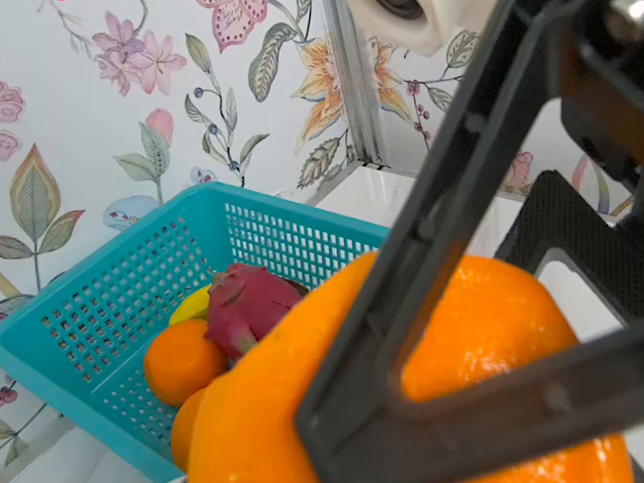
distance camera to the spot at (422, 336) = 3 inches
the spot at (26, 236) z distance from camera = 23 inches
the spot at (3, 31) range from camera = 21 inches
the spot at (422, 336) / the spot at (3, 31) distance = 22 inches
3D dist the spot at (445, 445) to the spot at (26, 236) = 24 inches
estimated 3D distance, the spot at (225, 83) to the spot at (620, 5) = 26 inches
